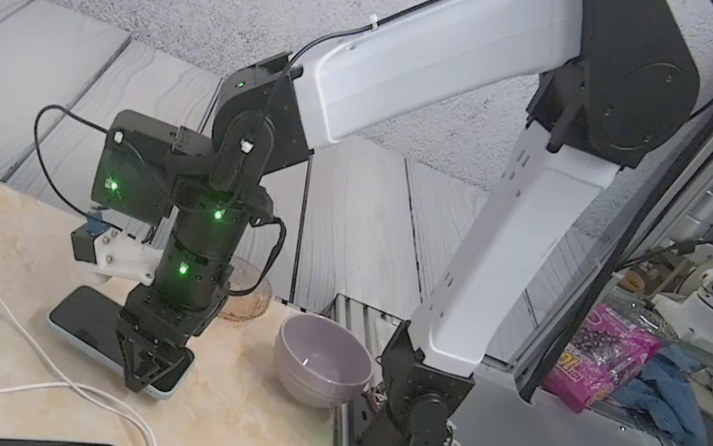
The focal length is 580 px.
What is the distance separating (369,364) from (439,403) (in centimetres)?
12.5

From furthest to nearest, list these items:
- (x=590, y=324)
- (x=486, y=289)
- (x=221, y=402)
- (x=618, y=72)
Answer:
(x=590, y=324), (x=221, y=402), (x=486, y=289), (x=618, y=72)

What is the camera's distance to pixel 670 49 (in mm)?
459

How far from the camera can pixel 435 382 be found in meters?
0.550

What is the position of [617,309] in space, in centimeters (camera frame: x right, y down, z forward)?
(37.2, 13.4, 100.4)

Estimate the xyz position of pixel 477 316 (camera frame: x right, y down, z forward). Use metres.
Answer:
(0.096, 0.077, 0.533)

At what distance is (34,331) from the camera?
0.509m

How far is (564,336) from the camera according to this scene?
874 mm

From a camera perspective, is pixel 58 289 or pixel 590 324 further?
pixel 590 324

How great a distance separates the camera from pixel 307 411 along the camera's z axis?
621 mm

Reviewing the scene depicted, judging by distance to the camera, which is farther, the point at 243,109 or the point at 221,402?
the point at 221,402

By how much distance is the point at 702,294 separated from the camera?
1.391 meters

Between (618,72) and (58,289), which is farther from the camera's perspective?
(58,289)

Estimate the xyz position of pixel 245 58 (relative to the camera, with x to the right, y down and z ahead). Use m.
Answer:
(-0.140, -0.182, 0.758)

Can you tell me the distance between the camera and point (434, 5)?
0.442 metres

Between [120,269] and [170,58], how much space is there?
343 mm

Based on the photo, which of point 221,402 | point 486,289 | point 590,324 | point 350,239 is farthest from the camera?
point 590,324

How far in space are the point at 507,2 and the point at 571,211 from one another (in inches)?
6.02

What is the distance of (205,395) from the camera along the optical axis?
560mm

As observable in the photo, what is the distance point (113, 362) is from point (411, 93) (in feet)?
1.081

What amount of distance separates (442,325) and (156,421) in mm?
267

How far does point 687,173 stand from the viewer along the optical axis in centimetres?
84.2

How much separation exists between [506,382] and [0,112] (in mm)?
774
